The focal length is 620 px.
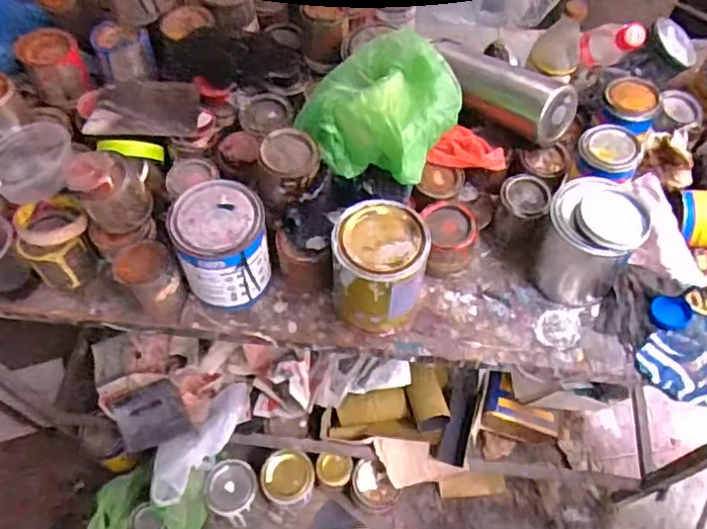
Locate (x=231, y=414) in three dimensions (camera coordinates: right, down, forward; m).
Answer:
(-0.240, 0.293, 1.219)

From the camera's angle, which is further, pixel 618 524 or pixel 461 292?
pixel 618 524

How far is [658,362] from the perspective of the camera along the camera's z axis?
28.73 inches

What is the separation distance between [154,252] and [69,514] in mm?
869

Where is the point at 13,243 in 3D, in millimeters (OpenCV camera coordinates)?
(-401, -25, 735)

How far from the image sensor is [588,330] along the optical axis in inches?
29.91

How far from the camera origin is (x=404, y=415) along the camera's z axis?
47.75 inches

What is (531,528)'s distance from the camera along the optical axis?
52.42 inches

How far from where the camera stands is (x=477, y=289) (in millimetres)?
788

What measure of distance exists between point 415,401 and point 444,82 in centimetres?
67.0

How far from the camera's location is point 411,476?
116.2 centimetres

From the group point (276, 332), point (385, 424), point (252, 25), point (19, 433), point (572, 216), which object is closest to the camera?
point (572, 216)

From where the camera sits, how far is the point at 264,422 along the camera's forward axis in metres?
1.27

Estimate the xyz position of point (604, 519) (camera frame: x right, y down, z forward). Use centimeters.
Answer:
(53.5, 54.4, 132.7)

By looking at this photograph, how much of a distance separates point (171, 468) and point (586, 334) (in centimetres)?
81.5

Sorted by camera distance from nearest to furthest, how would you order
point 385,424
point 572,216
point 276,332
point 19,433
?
1. point 572,216
2. point 276,332
3. point 385,424
4. point 19,433

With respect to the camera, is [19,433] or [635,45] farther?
[19,433]

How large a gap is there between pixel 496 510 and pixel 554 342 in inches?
29.33

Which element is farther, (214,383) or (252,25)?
(214,383)

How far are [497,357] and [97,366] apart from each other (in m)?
0.93

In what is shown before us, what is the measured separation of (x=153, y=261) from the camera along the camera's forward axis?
738mm

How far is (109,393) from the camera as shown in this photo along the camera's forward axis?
123.5 centimetres
